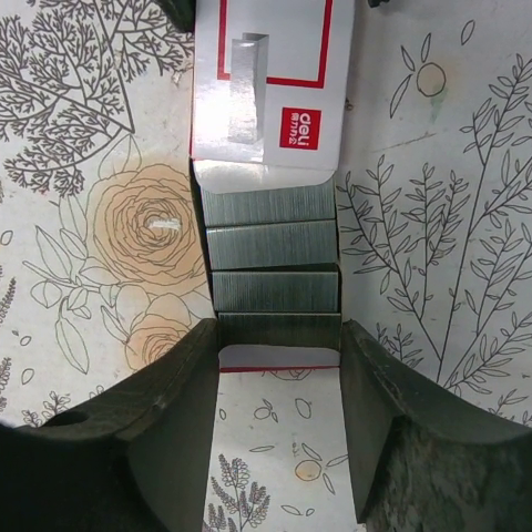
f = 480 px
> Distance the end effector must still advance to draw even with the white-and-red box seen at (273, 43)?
Measured along the approach axis, the fingertips are short of the white-and-red box seen at (273, 43) by 1.3 inches.
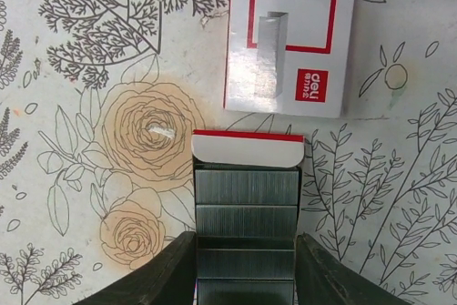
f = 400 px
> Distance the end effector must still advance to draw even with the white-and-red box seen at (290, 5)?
Measured along the approach axis, the fingertips are short of the white-and-red box seen at (290, 5) by 1.6 inches.
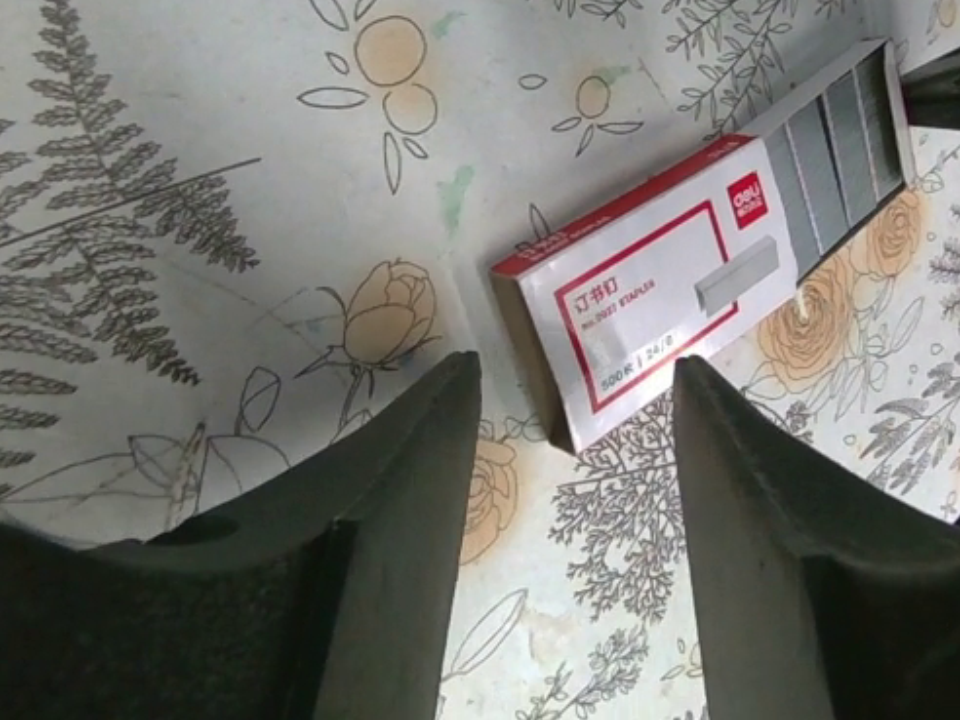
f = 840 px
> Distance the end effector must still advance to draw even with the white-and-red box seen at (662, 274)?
Measured along the approach axis, the fingertips are short of the white-and-red box seen at (662, 274) by 0.9 inches.
